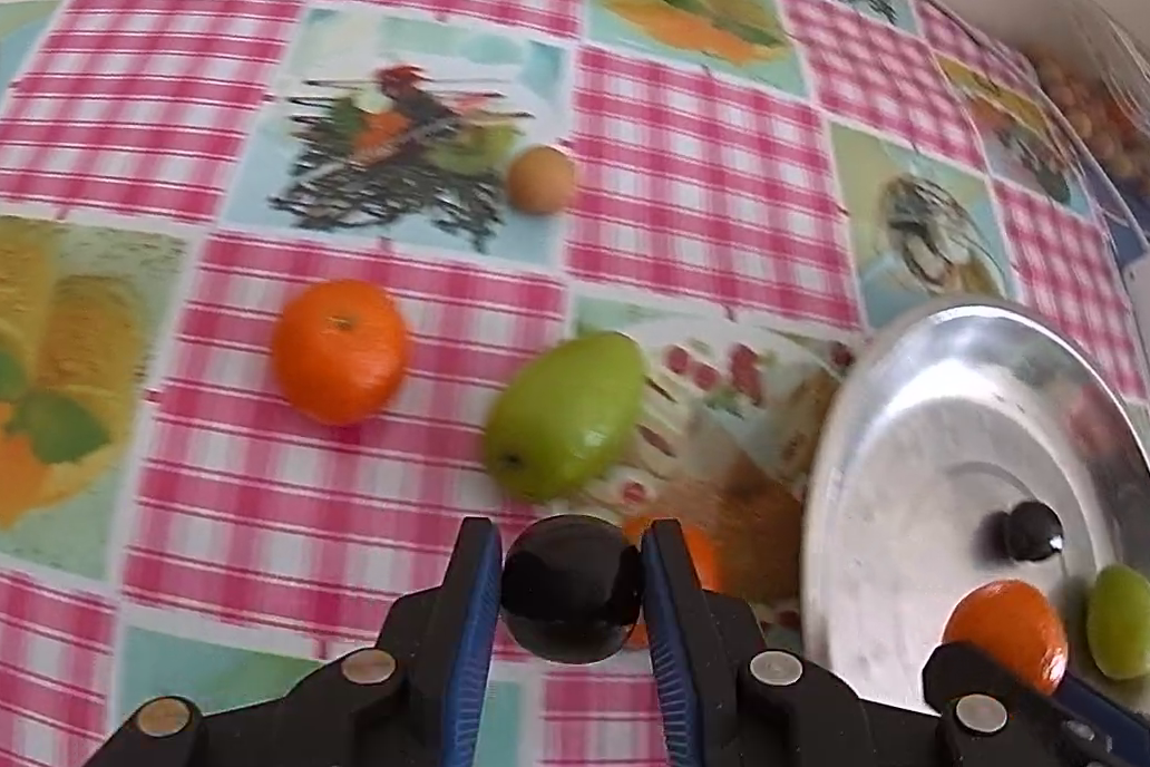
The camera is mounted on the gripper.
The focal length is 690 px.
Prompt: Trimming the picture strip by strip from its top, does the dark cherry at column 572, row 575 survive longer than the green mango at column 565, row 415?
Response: yes

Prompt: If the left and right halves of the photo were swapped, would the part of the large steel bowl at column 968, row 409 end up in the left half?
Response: yes

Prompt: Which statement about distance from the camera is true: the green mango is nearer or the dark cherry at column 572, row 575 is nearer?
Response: the dark cherry is nearer

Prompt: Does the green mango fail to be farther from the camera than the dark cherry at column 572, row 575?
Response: no

